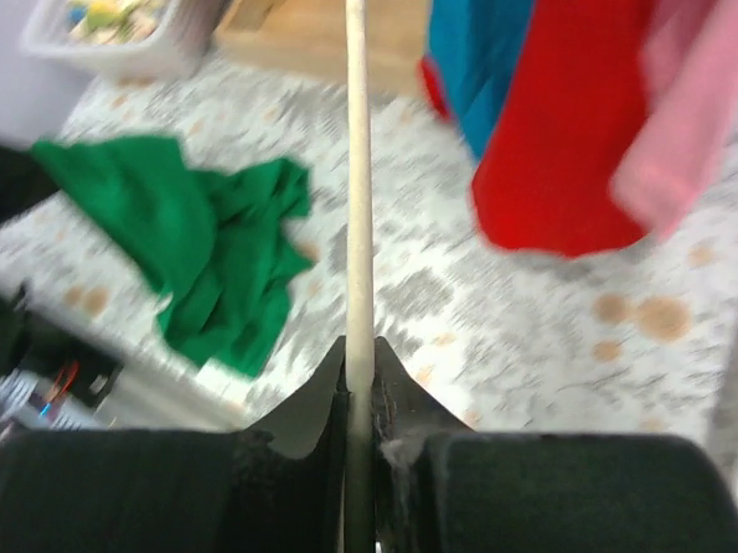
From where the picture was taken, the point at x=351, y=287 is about 0.111 m away.
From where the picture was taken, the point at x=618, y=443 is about 0.034 m away.
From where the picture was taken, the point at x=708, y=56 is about 0.172 m away.
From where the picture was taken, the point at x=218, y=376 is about 0.535 m away.
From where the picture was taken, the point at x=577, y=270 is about 0.459 m away.
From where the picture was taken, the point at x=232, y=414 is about 0.515 m away.
